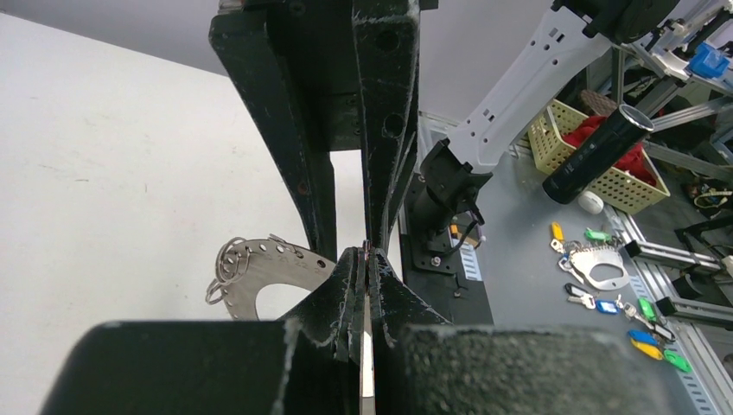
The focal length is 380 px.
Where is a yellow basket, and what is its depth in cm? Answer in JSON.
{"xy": [624, 192], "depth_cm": 81.4}
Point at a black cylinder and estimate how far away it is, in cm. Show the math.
Location: (627, 125)
Edge pixels: (584, 141), (609, 168)
Size in pixels = √((609 − 584)² + (168 − 141)²) = 37 px
Physical size ≈ 6.7 cm
Distance from the camera = focal length × physical size / size in pixels = 380 × 6.7 / 37 = 68.8 cm
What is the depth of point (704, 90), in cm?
260.0
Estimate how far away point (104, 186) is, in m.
0.447
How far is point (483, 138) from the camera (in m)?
0.471
